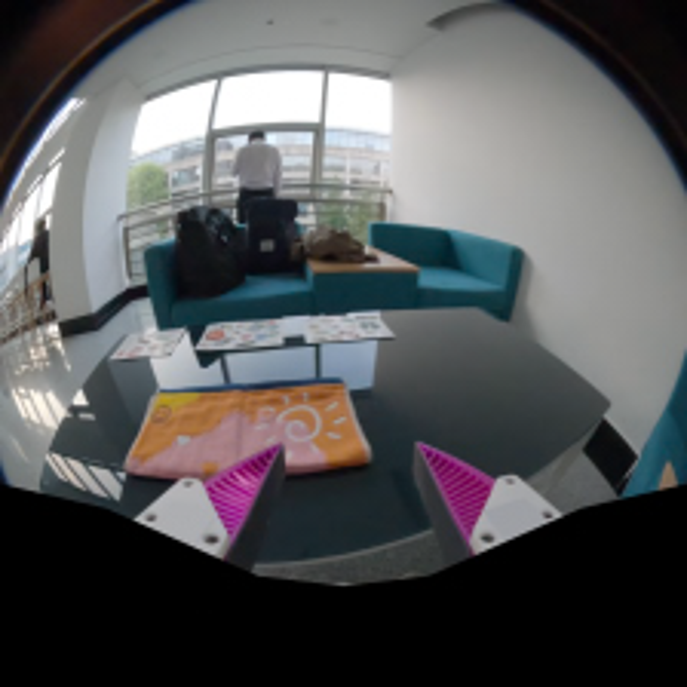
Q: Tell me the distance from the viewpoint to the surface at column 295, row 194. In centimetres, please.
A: 264
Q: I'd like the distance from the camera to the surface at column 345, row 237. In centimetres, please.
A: 109
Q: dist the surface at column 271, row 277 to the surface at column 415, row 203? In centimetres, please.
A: 174
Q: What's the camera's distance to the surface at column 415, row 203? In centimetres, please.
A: 224
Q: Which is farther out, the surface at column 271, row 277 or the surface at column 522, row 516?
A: surface at column 271, row 277
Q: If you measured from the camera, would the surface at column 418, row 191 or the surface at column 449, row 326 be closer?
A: surface at column 449, row 326
